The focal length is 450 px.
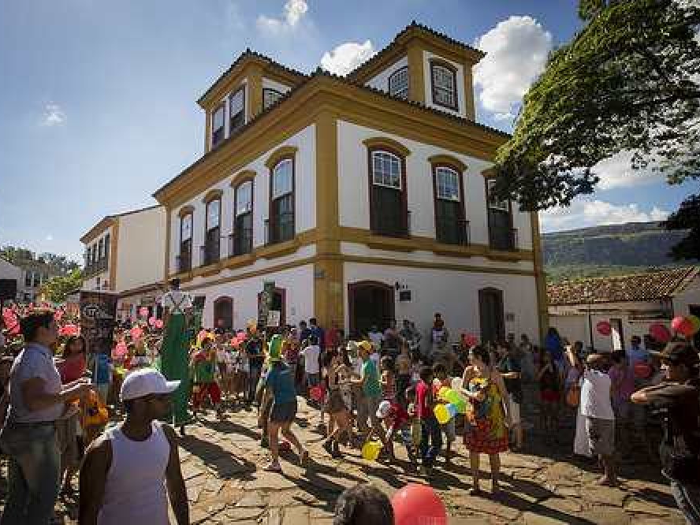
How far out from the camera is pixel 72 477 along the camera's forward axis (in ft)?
18.5

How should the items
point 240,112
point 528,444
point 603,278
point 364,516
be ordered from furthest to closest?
point 603,278
point 240,112
point 528,444
point 364,516

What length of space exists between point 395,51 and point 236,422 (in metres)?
15.7

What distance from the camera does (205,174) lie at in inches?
771

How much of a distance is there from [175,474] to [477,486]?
4337 mm

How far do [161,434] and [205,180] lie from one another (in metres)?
18.6

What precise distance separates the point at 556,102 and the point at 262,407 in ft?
29.8

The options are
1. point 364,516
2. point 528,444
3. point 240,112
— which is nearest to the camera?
point 364,516

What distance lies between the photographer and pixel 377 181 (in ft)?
47.2

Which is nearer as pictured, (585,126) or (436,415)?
(436,415)

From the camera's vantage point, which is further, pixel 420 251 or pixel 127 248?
pixel 127 248

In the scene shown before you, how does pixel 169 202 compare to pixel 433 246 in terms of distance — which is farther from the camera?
pixel 169 202

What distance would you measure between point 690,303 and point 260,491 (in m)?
30.0

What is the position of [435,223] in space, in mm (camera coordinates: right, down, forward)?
(2942, -1345, 15477)

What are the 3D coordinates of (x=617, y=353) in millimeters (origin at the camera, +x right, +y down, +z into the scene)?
(4893, 1665, 8238)

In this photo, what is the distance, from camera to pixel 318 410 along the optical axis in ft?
33.1

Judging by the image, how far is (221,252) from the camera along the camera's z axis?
1817 centimetres

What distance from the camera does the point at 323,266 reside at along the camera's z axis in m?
12.8

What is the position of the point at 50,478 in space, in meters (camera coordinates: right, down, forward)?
(-2.31, 1.67, 3.45)

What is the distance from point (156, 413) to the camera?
2.56 meters

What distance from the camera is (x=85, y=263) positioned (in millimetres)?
39061

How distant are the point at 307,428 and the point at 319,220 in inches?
247

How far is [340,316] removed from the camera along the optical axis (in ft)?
41.9
